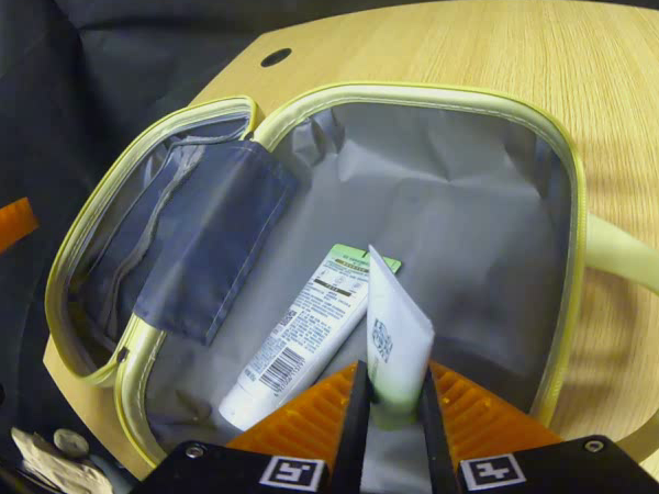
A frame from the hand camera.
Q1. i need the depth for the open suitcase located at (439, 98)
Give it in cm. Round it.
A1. about 20 cm

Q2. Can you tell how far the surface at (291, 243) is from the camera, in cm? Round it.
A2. about 27 cm

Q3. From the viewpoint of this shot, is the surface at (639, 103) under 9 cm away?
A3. no

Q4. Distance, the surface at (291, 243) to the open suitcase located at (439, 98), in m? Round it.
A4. about 0.15 m

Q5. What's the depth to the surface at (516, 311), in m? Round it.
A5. about 0.19 m

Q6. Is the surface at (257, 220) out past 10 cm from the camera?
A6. yes

